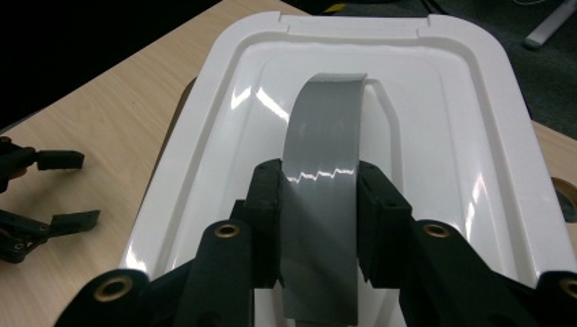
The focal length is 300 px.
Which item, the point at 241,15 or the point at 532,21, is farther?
the point at 532,21

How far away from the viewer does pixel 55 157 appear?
316mm

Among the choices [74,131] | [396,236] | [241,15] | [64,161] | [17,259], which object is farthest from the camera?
[241,15]

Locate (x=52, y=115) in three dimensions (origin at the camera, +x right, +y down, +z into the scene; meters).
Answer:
(-0.313, -0.064, 0.390)

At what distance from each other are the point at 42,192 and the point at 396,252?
0.40 meters

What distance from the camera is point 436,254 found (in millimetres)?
59

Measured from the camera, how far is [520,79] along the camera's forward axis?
1.27 m

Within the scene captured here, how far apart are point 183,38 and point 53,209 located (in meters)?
0.30

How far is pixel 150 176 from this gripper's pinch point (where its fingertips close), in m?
0.28

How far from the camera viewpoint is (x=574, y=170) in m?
0.32

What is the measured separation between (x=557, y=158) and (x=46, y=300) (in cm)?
53.7

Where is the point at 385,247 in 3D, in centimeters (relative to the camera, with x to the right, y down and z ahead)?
(2.4, 2.0, 7.2)

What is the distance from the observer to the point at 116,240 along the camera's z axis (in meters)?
0.30

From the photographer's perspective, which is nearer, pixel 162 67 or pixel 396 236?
pixel 396 236

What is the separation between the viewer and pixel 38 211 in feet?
1.04

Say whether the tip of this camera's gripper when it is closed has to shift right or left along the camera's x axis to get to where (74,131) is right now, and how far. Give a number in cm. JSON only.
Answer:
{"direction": "left", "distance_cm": 28.1}

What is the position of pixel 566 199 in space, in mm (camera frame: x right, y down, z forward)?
(285, 37, 301)

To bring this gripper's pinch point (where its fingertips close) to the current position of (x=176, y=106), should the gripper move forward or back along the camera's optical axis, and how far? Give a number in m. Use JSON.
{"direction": "forward", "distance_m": 0.274}

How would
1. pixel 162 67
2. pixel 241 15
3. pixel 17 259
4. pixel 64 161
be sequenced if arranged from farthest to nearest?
pixel 241 15
pixel 162 67
pixel 64 161
pixel 17 259

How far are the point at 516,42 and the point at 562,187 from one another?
1474 millimetres

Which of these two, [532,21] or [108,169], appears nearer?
[108,169]

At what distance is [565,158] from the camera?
1.059 ft

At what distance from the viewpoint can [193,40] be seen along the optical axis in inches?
18.11

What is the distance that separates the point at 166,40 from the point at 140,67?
6.6cm

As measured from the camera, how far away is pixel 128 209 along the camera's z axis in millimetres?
314

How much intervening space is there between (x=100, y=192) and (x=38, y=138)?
132 millimetres

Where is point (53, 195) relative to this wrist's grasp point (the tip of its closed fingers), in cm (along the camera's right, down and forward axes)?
(-27.0, 2.9, 21.4)
